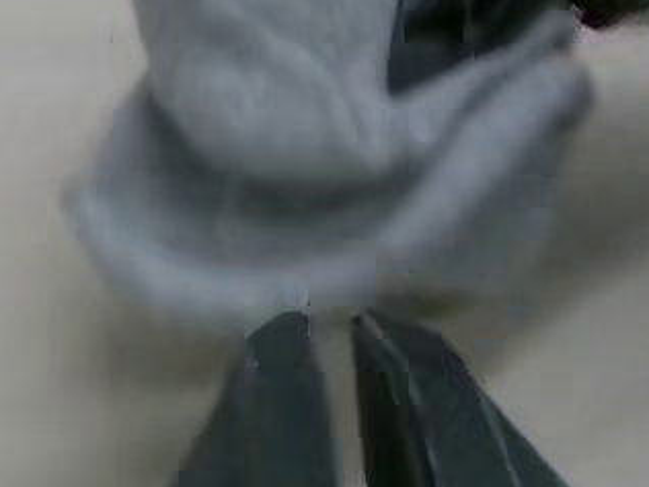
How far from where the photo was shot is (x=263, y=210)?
0.147 m

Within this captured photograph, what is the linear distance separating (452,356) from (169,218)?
0.263ft

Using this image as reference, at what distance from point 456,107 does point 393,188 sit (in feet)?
0.065

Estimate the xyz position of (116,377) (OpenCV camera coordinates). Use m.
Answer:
(-0.043, 0.028, 0.163)

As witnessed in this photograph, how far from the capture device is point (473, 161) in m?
0.147

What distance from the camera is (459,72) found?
15.4 cm

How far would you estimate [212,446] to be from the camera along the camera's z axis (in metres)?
0.071

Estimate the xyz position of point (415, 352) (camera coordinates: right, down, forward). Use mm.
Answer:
(9, 11, 81)

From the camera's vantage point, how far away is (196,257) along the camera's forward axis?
0.472 feet

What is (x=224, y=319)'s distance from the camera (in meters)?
0.136

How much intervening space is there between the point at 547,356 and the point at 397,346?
0.115 meters

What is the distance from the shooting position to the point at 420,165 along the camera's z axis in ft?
0.469

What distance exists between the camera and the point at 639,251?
9.17 inches

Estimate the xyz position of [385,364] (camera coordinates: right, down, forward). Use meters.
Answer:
(0.006, 0.012, 0.080)

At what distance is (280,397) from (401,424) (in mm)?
11

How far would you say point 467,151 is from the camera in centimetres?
14.7
